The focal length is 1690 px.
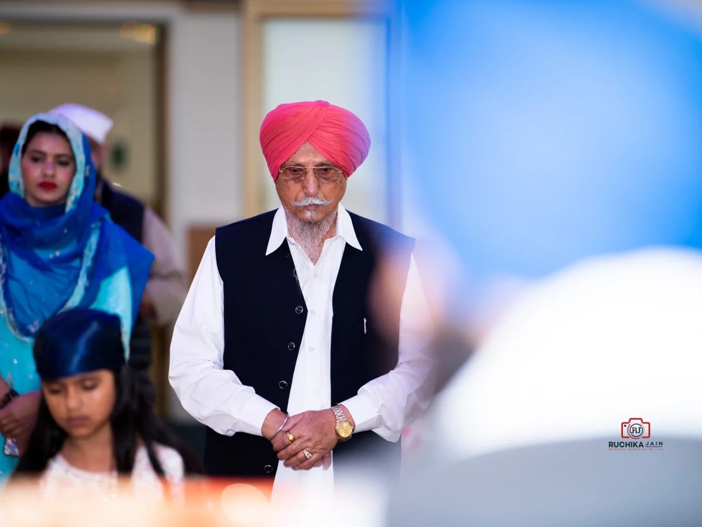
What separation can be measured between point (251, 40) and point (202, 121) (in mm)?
3414

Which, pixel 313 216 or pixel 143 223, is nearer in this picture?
pixel 313 216

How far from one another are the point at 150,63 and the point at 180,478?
616 cm

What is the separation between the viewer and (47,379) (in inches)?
177

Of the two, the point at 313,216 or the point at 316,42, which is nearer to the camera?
the point at 313,216

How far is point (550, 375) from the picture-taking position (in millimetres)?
5114

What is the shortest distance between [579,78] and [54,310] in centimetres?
173

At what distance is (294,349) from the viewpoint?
4355mm

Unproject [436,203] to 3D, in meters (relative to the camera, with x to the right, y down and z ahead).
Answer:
(0.25, -0.18, 4.99)

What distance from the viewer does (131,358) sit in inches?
184

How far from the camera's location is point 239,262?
438cm

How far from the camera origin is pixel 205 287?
439 centimetres

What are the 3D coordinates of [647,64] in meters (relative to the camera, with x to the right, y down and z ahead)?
(0.90, -0.60, 5.11)

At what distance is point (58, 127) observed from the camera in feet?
14.7

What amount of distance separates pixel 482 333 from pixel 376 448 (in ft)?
2.10

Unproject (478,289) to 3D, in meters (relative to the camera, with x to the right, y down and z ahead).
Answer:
(0.38, 0.08, 4.97)

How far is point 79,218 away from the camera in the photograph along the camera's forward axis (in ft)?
15.0

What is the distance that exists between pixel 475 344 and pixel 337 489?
0.69 meters

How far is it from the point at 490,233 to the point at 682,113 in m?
0.72

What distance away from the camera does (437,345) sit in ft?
15.7
